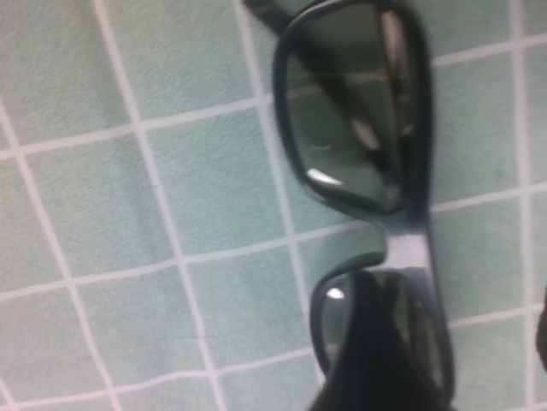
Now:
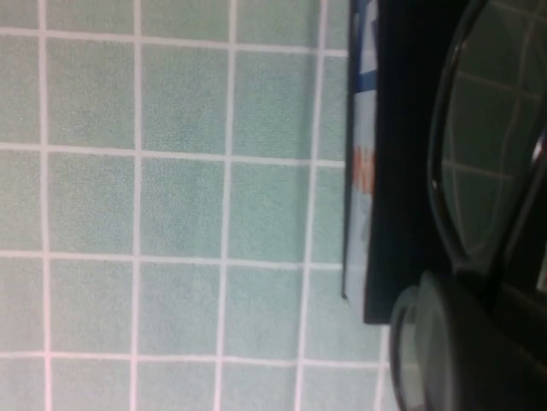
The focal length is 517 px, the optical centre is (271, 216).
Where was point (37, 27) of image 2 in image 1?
out of view
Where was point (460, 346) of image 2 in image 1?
on the gripper
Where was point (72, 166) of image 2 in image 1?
out of view
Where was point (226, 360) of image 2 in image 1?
out of view
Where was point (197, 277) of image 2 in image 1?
out of view
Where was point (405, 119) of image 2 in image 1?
out of view
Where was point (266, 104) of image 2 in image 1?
out of view
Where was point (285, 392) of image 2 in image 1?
[82, 20]
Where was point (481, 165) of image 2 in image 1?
out of view
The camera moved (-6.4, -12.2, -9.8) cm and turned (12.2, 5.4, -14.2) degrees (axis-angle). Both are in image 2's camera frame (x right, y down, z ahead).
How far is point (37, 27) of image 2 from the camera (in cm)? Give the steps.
Match in image 1: out of view, so can't triangulate
Estimated depth ≈ 21.8 cm
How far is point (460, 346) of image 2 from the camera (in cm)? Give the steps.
Match in image 1: it moves with the camera, so can't triangulate
Estimated depth ≈ 8.0 cm
